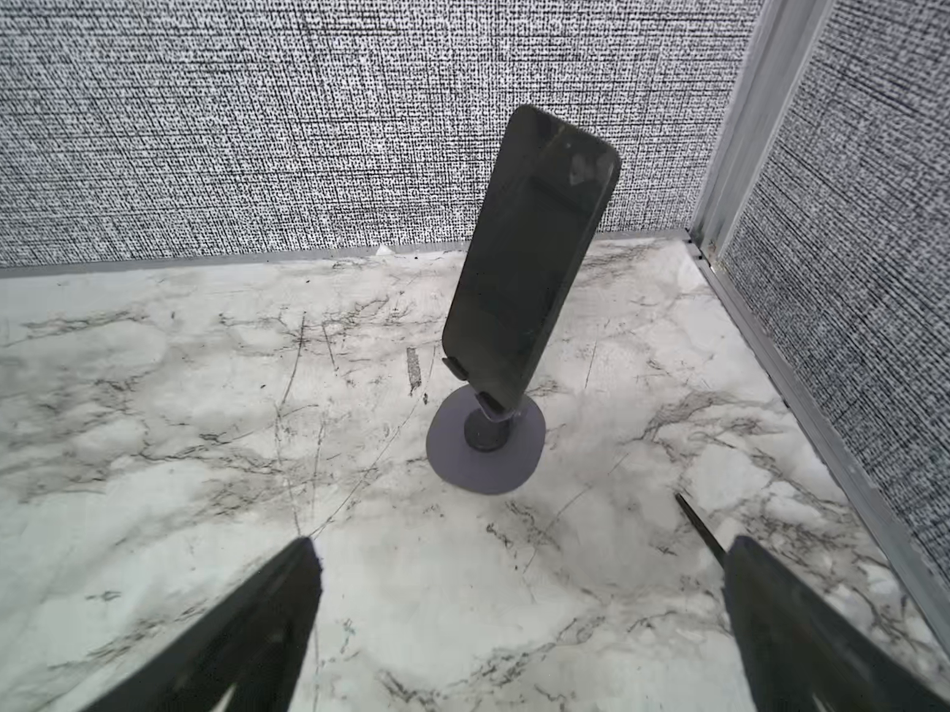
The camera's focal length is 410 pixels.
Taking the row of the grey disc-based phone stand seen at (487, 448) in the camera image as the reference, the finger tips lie below it.
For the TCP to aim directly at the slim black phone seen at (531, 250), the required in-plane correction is 8 millimeters right and 27 millimeters up.
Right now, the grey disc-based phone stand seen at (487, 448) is 192 millimeters from the gripper tips.
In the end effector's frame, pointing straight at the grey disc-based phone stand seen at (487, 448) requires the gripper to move down.
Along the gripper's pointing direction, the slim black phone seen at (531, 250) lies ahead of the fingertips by 142 millimeters.
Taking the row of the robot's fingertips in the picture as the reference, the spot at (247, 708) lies below it.
